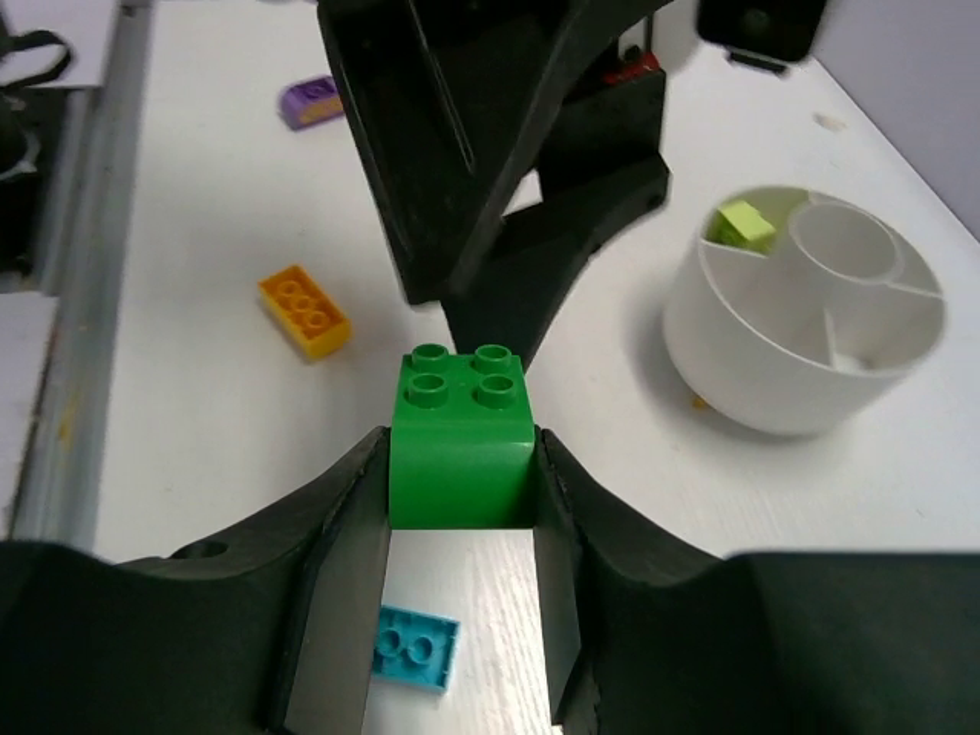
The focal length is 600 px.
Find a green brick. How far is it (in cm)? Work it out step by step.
Position in the image: (461, 424)
Edge pixels: (391, 436), (534, 439)
Size in the image = sqrt((534 - 391)^2 + (439 - 436)^2) = 143 px
Actual size: about 3.1 cm
Depth = focal length * actual size / size in the image = 600 * 3.1 / 143 = 13.0 cm
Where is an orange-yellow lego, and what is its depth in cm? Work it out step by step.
Position in the image: (297, 302)
Edge pixels: (284, 327), (325, 294)
Size in the image = sqrt((325 - 284)^2 + (327 - 294)^2) = 53 px
Actual size: about 3.5 cm
Depth = focal length * actual size / size in the image = 600 * 3.5 / 53 = 39.6 cm
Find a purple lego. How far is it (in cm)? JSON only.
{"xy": [308, 103], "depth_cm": 50.6}
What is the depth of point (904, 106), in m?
0.58
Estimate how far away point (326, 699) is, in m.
0.09
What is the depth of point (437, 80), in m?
0.16
